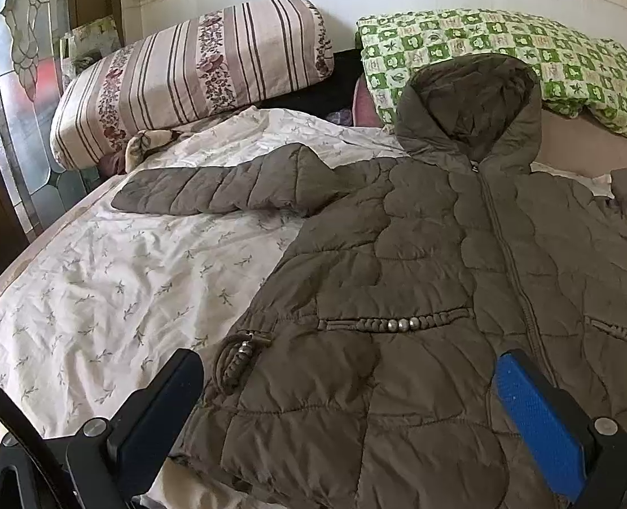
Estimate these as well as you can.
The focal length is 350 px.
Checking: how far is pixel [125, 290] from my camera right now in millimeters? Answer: 374mm
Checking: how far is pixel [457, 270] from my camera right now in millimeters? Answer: 340mm
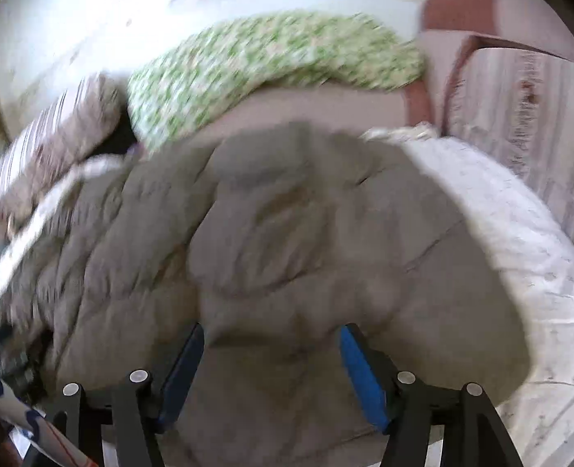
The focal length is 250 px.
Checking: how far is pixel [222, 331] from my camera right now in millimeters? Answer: 117mm
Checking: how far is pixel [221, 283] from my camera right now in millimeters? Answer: 134mm
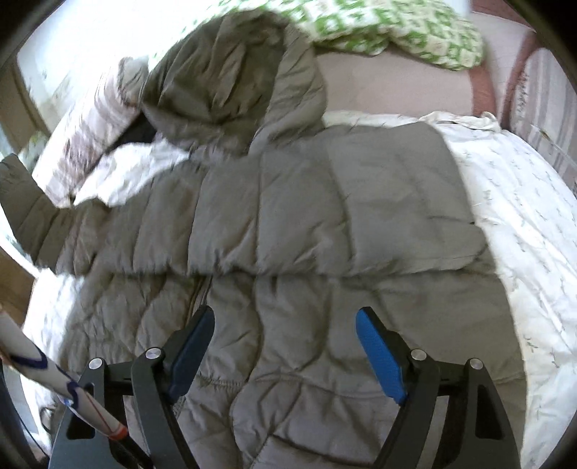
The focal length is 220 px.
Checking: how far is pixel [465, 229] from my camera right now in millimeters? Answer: 135mm
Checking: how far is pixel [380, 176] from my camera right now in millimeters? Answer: 176mm
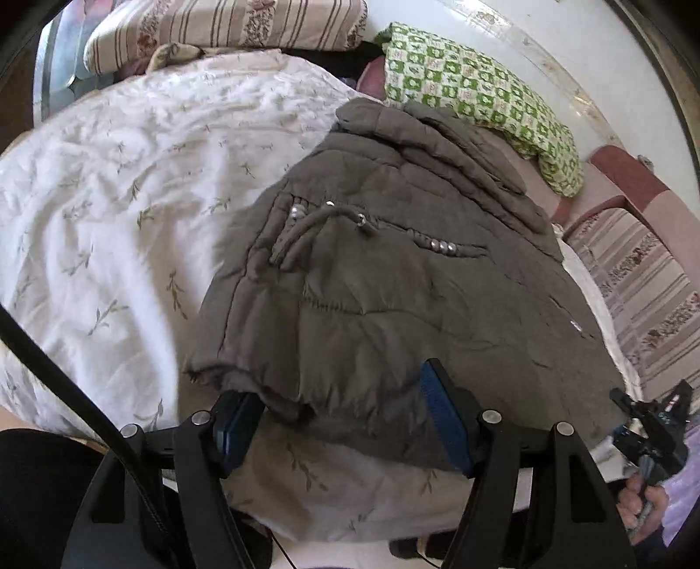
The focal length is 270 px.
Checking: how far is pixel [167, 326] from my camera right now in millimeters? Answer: 101mm
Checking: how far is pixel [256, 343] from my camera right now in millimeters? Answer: 93mm
